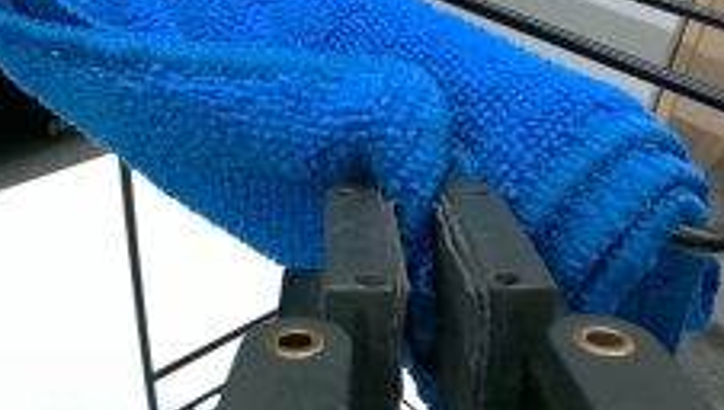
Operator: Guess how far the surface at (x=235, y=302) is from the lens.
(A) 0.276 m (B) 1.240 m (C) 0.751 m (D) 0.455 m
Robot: D
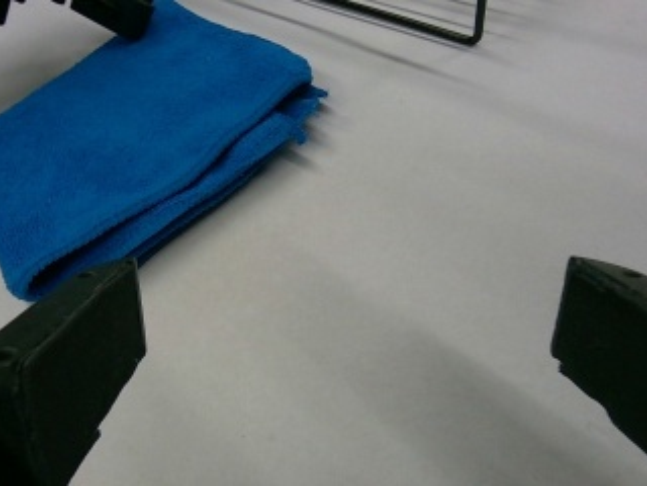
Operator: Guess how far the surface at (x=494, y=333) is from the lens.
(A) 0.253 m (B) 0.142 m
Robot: B
